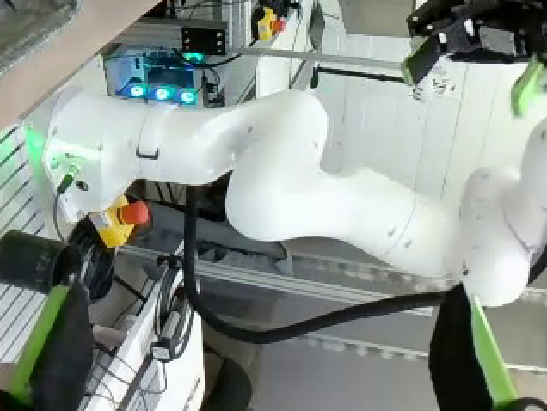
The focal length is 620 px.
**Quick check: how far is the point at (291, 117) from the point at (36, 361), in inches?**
29

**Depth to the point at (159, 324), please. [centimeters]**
117

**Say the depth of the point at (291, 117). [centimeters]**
84

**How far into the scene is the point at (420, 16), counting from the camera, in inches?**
19

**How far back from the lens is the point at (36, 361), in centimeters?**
11

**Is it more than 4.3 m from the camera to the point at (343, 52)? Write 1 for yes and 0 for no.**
0

